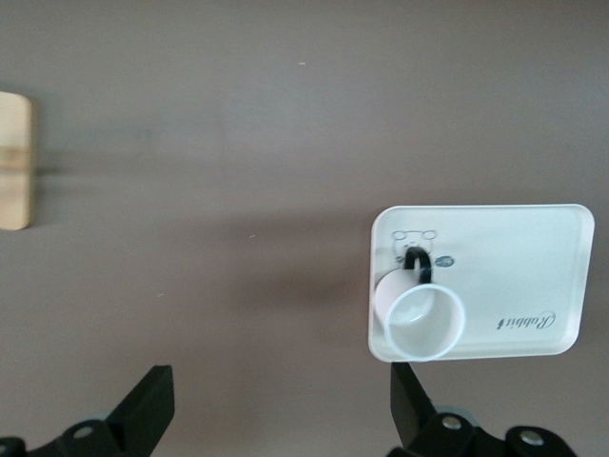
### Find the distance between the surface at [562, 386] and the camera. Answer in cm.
Its depth is about 54.9 cm.

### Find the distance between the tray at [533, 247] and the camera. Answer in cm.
Its depth is about 50.3 cm.

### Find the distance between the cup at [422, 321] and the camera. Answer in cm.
Its depth is about 50.5 cm.

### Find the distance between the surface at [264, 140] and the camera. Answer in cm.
Its depth is about 45.3 cm.

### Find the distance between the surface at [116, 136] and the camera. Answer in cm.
Its depth is about 44.0 cm.

